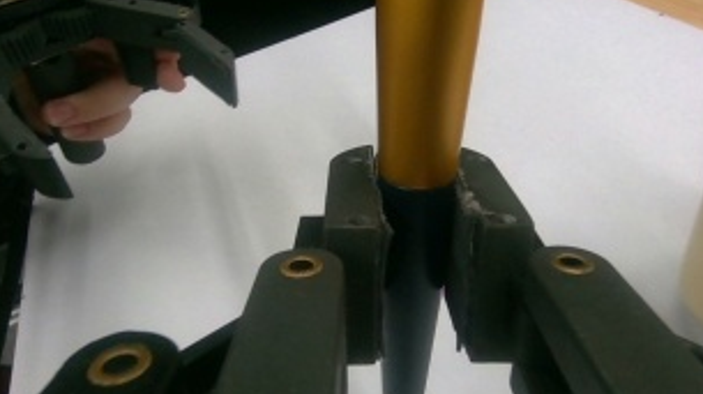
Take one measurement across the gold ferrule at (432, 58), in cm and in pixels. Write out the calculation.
Physical size ≈ 1.5 cm
Edges: (379, 58), (473, 58)
Size in the image = 473 − 379 = 94 px
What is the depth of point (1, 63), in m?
0.200
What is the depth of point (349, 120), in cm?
37.0
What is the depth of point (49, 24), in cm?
22.1
